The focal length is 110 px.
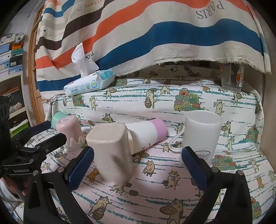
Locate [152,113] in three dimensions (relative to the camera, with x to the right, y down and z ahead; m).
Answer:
(0.039, -0.009, 0.293)

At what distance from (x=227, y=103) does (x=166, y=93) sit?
0.184 metres

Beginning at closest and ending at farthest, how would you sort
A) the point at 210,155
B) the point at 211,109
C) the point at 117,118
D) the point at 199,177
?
the point at 199,177 < the point at 210,155 < the point at 211,109 < the point at 117,118

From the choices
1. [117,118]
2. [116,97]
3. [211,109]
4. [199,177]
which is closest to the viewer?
[199,177]

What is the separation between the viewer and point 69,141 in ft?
0.861

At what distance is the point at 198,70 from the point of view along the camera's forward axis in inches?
13.78

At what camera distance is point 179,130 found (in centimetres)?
30.9

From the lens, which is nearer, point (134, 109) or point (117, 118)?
point (134, 109)

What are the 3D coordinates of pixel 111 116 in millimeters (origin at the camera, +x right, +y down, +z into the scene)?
(-88, 1, 347)

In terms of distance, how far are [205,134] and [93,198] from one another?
22.8 cm

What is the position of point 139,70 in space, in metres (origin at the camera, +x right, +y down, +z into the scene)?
(0.004, -0.195, 0.425)

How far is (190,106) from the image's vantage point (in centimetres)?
25.6

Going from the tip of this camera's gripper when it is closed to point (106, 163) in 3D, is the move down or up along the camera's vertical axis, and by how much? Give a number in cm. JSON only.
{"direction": "down", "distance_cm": 4.2}

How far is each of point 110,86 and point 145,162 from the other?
31.5 centimetres

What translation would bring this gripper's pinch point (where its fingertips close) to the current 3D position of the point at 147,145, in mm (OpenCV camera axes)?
(20, 32, 115)

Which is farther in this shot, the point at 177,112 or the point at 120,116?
the point at 120,116

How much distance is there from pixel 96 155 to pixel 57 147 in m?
0.065

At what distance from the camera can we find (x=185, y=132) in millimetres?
184

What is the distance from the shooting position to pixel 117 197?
14.3 cm

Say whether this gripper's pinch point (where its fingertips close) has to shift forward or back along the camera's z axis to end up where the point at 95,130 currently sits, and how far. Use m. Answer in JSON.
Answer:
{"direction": "forward", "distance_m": 0.044}

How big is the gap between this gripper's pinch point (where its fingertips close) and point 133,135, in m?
0.099

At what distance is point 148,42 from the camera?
253mm

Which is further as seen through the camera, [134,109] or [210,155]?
[134,109]

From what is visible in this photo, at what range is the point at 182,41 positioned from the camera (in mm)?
194

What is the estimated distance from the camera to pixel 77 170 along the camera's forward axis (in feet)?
0.233

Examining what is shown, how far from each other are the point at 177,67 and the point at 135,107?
0.822 ft

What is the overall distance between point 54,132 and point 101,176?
1.293 feet
